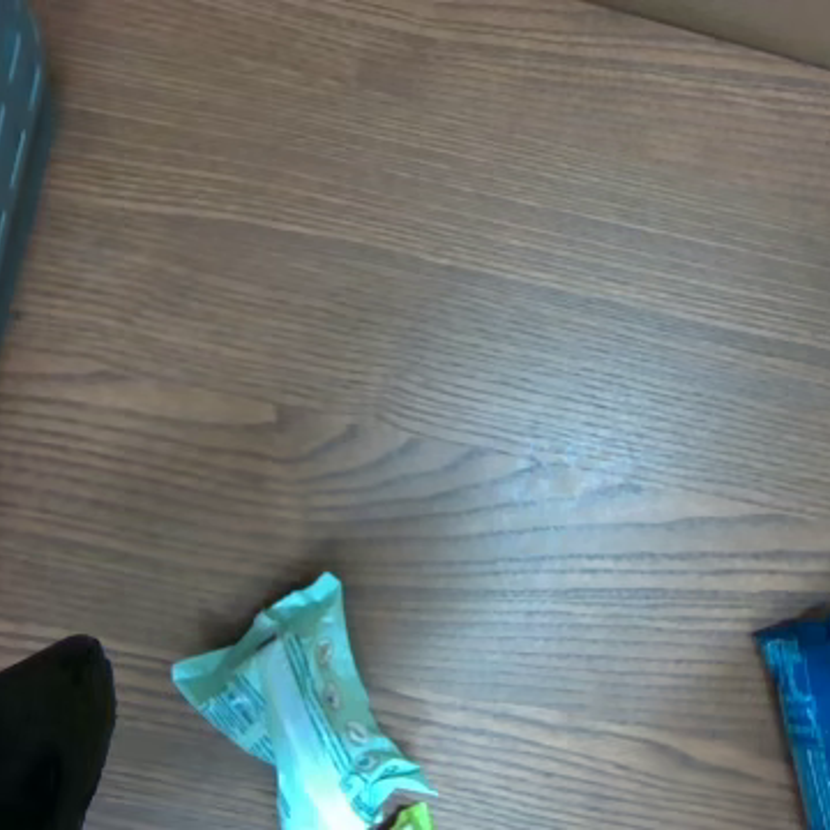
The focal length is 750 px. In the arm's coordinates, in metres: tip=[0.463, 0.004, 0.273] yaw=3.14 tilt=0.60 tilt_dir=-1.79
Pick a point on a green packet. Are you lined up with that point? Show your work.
Green packet: at (275, 690)
Going straight down, the gripper lands at: (410, 557)
Error right in the picture ~ -0.056 m
Error up in the picture ~ -0.053 m
Picture right, in the arm's axes = (cos(yaw), sin(yaw)) = (cos(3.14), sin(3.14)) = (-1.000, 0.002)
Picture up, in the arm's axes = (-sin(yaw), cos(yaw)) = (-0.002, -1.000)
Move = error right * picture right + error up * picture up = -0.056 * (-1.000, 0.002) + (-0.053) * (-0.002, -1.000) = (0.056, 0.053) m
New position = tip + move = (0.463, 0.004) + (0.056, 0.053) = (0.519, 0.057) m
Distance to move = sqrt(0.056**2 + 0.053**2) = 0.077 m
Lined up (within 0.02 m)? 0.077 >= 0.02, so no
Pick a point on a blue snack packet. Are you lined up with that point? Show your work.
Blue snack packet: at (824, 653)
Going straight down, the gripper lands at: (410, 557)
Error right in the picture ~ 0.200 m
Error up in the picture ~ -0.045 m
Picture right, in the arm's axes = (cos(yaw), sin(yaw)) = (cos(3.14), sin(3.14)) = (-1.000, 0.002)
Picture up, in the arm's axes = (-sin(yaw), cos(yaw)) = (-0.002, -1.000)
Move = error right * picture right + error up * picture up = 0.200 * (-1.000, 0.002) + (-0.045) * (-0.002, -1.000) = (-0.200, 0.045) m
New position = tip + move = (0.463, 0.004) + (-0.200, 0.045) = (0.263, 0.049) m
Distance to move = sqrt((-0.200)**2 + 0.045**2) = 0.205 m
Lined up (within 0.02 m)? 0.205 >= 0.02, so no
